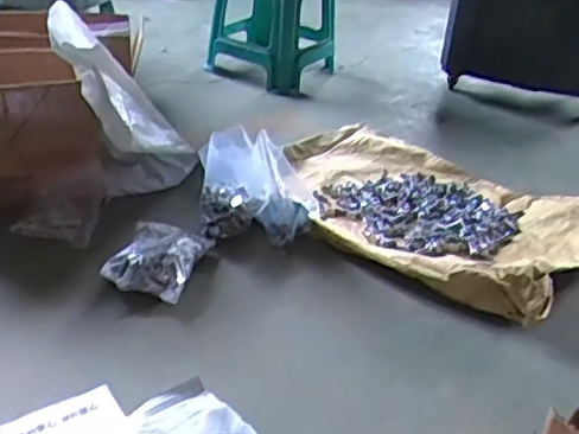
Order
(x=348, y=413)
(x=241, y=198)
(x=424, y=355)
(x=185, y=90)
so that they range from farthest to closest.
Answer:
(x=185, y=90) → (x=241, y=198) → (x=424, y=355) → (x=348, y=413)

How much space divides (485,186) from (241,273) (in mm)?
640

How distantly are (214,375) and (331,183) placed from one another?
0.68 meters

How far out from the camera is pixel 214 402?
96.7 centimetres

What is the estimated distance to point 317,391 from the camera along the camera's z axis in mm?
1017

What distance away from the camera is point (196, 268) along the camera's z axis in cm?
125.5

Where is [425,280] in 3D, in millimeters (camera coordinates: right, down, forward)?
(249, 117, 1240)

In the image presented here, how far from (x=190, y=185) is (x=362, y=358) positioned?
63.9 centimetres

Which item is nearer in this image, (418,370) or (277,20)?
(418,370)

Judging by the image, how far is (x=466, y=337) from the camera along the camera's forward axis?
45.15 inches

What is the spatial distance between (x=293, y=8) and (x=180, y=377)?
51.20 inches

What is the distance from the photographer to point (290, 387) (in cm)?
102.4

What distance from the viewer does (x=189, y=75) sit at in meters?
2.22

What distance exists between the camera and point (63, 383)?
998mm

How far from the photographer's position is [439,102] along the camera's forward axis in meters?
2.06

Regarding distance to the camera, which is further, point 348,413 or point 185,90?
point 185,90

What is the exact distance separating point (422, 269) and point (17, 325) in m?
0.70

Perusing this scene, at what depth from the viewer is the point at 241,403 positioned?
0.99 m

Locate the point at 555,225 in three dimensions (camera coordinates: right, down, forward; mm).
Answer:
(554, 18, 1404)

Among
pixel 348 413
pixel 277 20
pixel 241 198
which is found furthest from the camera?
pixel 277 20

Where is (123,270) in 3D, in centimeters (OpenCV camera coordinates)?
(-28.2, 9.2, 115.6)

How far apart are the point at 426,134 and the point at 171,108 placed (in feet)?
2.85

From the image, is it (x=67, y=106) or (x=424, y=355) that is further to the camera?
(x=67, y=106)
